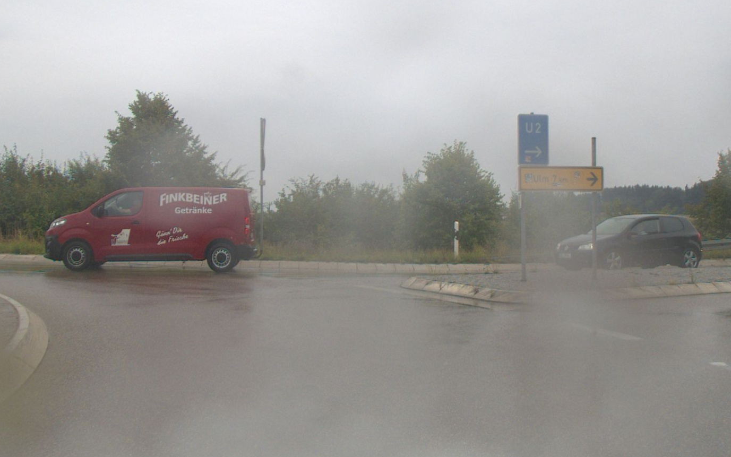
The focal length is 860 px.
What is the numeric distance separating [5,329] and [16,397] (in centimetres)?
282

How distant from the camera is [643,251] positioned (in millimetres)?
15720

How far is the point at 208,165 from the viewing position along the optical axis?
3103 cm

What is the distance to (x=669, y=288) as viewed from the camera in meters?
15.3

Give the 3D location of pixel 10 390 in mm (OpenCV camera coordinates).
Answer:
(-2717, 1186, 6618)

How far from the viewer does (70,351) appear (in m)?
8.75

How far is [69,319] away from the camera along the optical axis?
11.1m

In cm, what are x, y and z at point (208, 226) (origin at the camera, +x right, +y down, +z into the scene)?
(-365, -4, 1989)

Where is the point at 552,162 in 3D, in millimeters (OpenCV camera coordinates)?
(3511, -1191, 16040)

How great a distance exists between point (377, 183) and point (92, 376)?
34660 millimetres

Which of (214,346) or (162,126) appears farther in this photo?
(162,126)

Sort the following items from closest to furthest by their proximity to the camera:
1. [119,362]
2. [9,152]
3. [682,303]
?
[119,362] → [682,303] → [9,152]

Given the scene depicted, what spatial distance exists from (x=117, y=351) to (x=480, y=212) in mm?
23406

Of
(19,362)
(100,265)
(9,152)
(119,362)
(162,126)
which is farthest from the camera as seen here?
(9,152)

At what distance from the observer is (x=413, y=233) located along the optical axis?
105 ft

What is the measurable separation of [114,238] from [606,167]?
11.0 meters

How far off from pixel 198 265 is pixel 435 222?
438 inches

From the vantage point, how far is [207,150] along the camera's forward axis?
1240 inches

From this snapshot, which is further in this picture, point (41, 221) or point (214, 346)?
point (41, 221)

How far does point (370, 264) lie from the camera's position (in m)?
22.6

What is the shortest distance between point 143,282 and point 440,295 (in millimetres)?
7647

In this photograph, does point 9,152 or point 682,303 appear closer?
point 682,303

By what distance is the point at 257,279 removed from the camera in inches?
704
